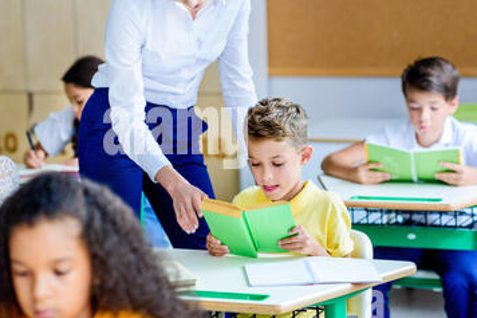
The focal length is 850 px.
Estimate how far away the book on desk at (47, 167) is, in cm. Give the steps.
Opposite edges: (18, 176), (77, 166)
Physical span: about 27.7 cm
Apparent span = sqrt((77 - 18)^2 + (176 - 166)^2) = 60 px
Distance = focal length * physical span / apparent span = 850 * 27.7 / 60 = 392.4 cm
